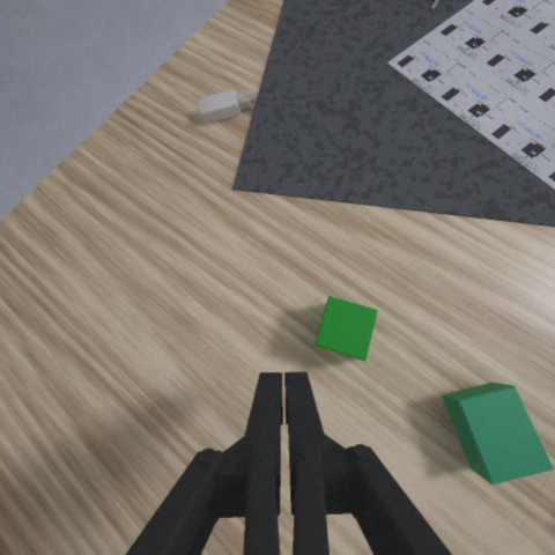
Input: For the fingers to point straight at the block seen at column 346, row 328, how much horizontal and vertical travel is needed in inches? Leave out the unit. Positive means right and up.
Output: (+1.5, +0.5)
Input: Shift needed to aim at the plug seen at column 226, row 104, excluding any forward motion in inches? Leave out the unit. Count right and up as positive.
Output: (-1.9, +6.8)
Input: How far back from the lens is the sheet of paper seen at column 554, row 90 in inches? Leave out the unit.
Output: 8.5
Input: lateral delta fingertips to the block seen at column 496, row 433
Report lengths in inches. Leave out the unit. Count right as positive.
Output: +4.4
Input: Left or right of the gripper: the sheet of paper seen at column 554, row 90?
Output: right
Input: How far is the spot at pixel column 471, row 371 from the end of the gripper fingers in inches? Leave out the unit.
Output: 5.0
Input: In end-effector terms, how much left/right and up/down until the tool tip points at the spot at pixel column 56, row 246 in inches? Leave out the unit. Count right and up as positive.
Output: (-7.5, +2.1)
